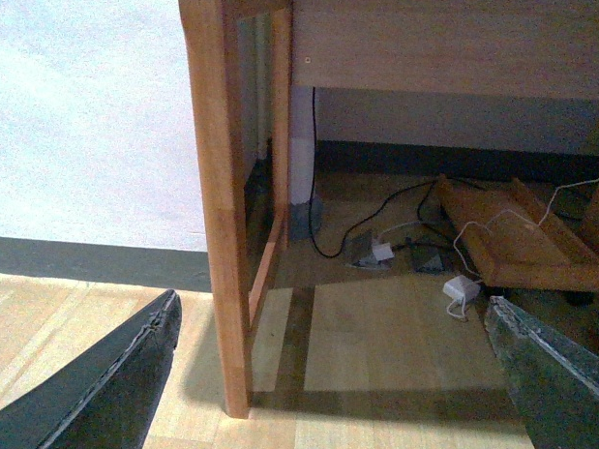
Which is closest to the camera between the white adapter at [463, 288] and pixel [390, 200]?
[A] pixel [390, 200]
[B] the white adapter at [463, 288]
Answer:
B
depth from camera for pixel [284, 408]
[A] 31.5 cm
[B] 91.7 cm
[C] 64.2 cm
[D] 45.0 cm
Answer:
C
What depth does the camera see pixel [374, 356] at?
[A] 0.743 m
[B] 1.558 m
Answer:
A
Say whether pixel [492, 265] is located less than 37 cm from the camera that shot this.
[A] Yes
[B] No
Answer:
B
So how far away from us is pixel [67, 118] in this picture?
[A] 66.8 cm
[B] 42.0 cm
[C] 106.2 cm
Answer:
A
